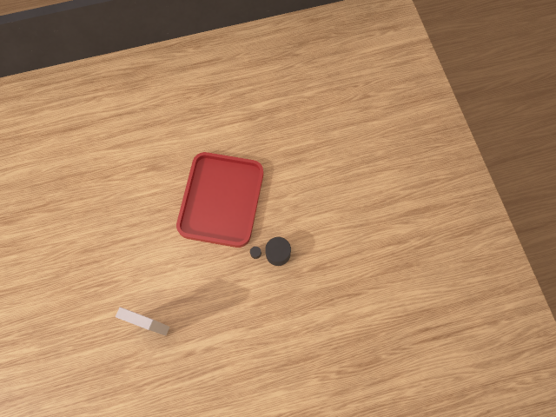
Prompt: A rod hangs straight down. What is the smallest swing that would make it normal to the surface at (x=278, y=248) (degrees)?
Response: 0 deg.

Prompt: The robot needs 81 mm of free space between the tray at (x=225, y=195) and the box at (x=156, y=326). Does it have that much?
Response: Yes.

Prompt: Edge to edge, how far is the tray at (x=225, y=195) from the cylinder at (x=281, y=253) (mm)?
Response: 36 mm.

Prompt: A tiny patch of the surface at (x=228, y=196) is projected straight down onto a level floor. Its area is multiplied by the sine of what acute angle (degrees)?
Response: 90 deg.

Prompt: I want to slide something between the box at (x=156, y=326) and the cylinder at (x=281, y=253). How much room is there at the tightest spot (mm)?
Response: 210 mm.

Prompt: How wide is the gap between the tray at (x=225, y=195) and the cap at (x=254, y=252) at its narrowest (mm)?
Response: 14 mm.

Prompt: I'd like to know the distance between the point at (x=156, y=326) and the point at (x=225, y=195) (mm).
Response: 284 mm.

